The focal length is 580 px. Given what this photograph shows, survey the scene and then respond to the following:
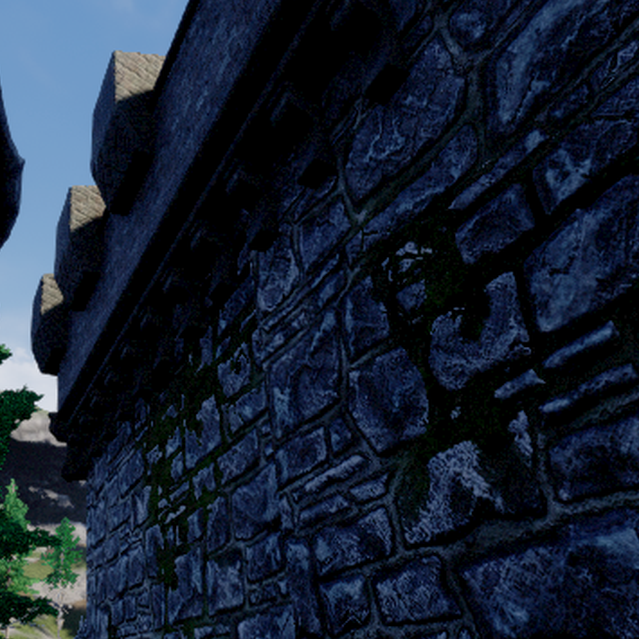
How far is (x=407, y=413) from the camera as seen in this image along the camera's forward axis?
12.5 feet

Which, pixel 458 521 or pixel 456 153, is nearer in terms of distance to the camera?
pixel 458 521

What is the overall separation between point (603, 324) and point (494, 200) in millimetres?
1080

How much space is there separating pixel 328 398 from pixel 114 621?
6.83m

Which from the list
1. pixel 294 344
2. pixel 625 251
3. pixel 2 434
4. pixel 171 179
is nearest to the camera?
pixel 625 251

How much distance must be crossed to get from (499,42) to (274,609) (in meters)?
4.65

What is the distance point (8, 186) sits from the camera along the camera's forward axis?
13.8 ft

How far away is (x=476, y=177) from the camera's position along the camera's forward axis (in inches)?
143

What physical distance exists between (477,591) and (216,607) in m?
3.71

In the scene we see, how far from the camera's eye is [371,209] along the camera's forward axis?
4520 millimetres

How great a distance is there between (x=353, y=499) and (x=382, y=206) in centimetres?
220

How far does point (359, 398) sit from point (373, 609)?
1490 millimetres

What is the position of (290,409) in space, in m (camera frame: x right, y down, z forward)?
(-0.25, 0.83, 5.13)

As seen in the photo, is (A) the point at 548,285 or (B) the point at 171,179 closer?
(A) the point at 548,285

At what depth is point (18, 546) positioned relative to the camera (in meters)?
12.7

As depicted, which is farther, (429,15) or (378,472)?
(429,15)

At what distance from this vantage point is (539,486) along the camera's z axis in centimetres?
288

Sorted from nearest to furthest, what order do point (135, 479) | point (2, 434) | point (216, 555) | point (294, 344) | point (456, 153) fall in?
point (456, 153) → point (294, 344) → point (216, 555) → point (135, 479) → point (2, 434)

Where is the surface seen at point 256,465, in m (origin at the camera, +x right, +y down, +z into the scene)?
(-0.61, 1.45, 5.53)

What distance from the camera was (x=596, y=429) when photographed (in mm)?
2675

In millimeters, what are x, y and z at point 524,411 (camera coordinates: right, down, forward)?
(1109, 506, 3035)

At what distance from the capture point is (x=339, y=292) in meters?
4.73

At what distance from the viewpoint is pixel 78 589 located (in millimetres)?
76809
